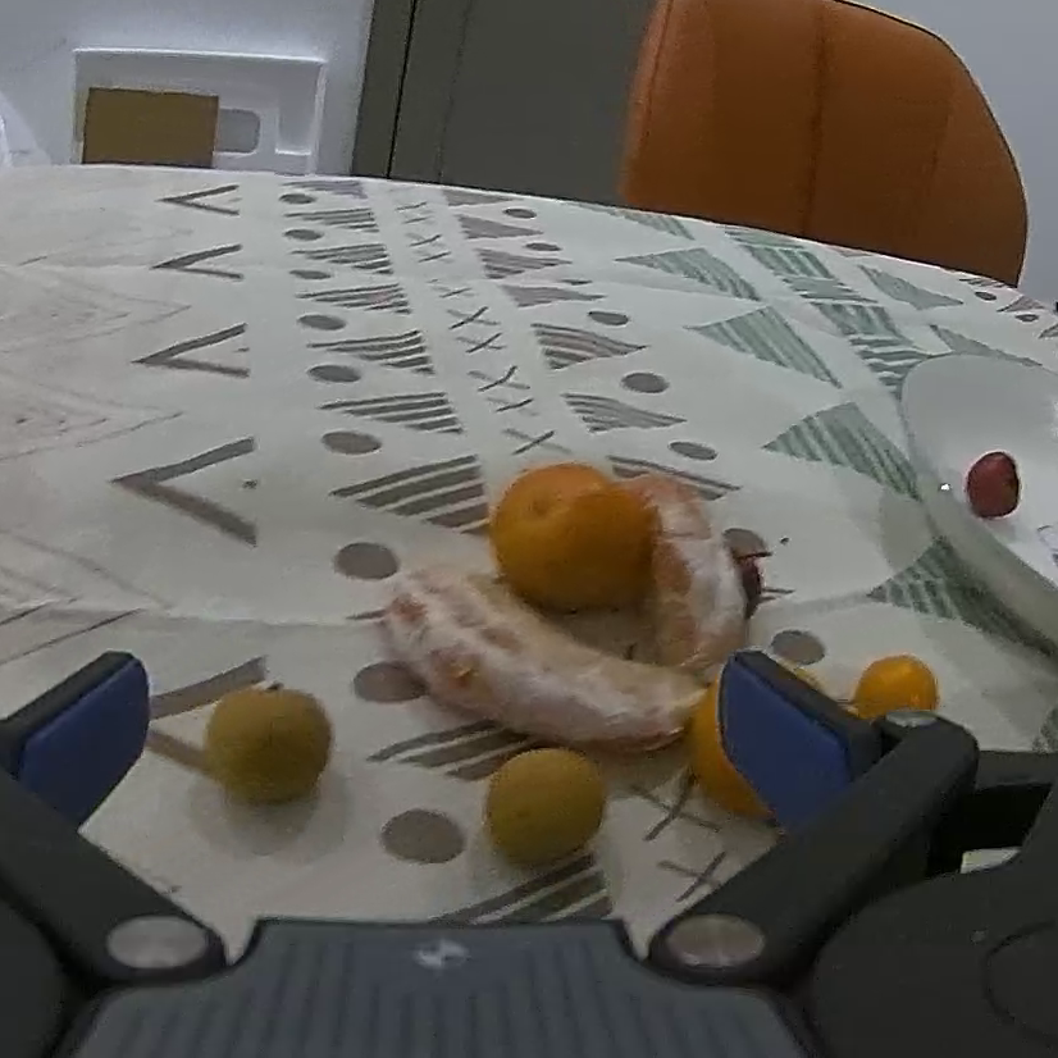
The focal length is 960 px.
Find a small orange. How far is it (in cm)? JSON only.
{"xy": [573, 539], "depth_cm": 24.7}
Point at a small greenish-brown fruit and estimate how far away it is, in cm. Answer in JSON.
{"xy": [267, 735], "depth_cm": 19.0}
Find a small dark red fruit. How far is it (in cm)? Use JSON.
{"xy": [993, 480], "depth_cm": 32.1}
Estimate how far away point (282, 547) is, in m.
0.264
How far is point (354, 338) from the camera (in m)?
0.370
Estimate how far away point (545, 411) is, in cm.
34.1
